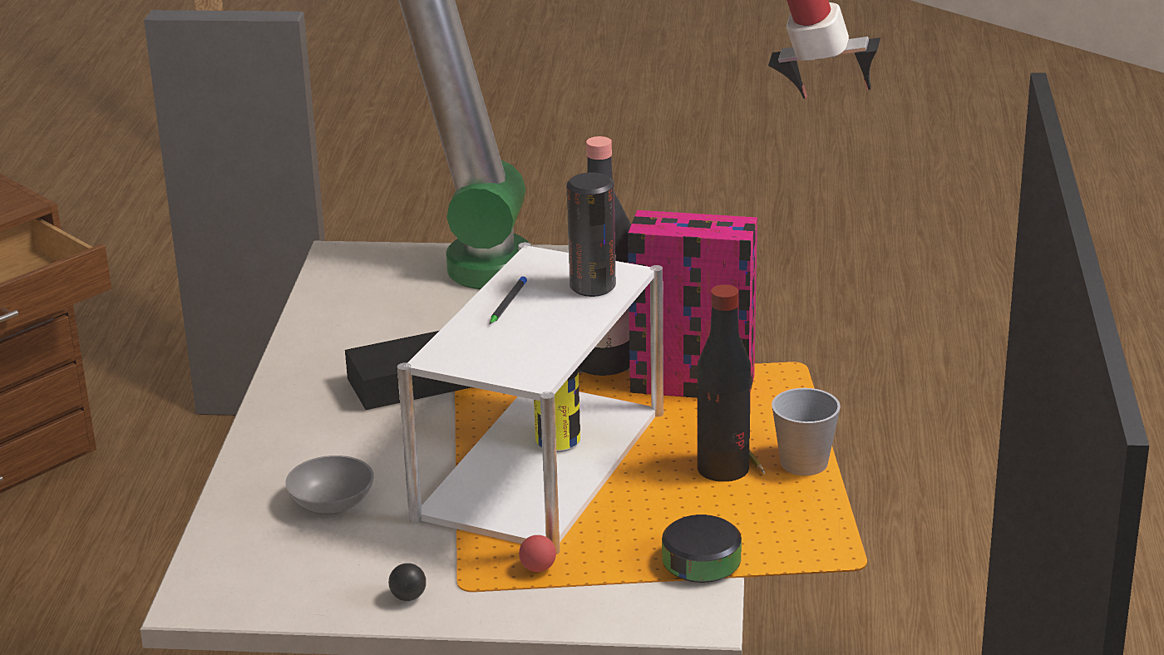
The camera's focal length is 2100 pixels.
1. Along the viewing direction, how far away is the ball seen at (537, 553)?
About 223 cm from the camera.
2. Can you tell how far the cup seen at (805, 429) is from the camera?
It's about 236 cm away.
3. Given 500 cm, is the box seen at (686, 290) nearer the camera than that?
yes
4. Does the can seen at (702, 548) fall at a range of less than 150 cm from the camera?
no
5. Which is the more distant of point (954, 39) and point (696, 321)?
The farther one is point (954, 39).
